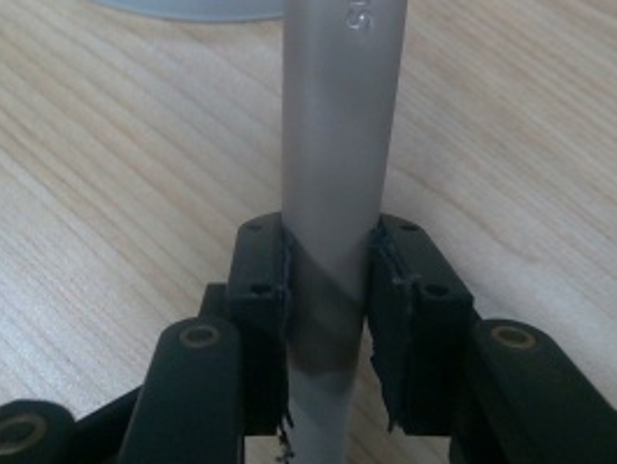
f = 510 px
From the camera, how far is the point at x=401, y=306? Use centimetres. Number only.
8
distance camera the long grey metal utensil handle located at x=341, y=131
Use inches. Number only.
3
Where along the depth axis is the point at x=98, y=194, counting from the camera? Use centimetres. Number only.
14
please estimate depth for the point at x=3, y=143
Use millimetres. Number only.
139
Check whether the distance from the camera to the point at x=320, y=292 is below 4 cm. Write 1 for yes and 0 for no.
0
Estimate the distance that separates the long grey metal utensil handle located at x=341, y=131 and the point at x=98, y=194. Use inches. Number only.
3
